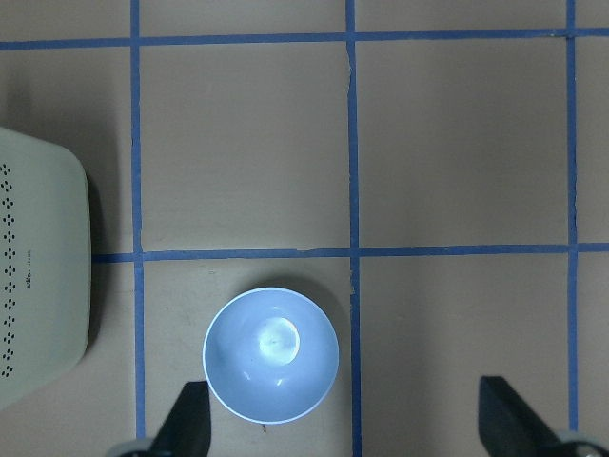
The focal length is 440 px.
What's the depth of pixel (573,268) in this frame? (Unit: centimeters) Just the number.
48.4

How much distance separates the camera from pixel (435,297)? (Unit: centimeters) Just the number.
48.6

Which sits closer to the camera, pixel (20,177) or pixel (453,31), in this frame?
pixel (20,177)

Does pixel (83,332) fall at a range of less than 22 centimeters from the camera?
no

